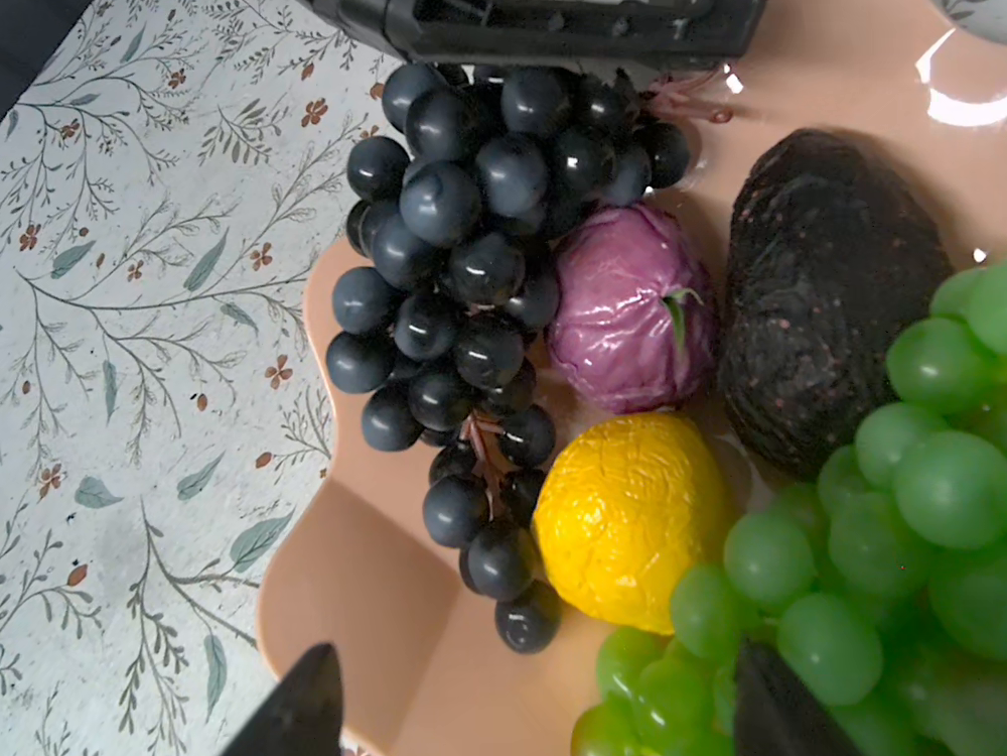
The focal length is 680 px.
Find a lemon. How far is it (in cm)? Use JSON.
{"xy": [632, 506], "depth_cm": 16.5}
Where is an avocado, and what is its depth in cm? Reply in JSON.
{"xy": [841, 263], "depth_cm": 16.4}
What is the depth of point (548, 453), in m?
0.206
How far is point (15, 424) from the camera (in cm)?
34.9
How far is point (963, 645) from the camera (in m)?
0.120
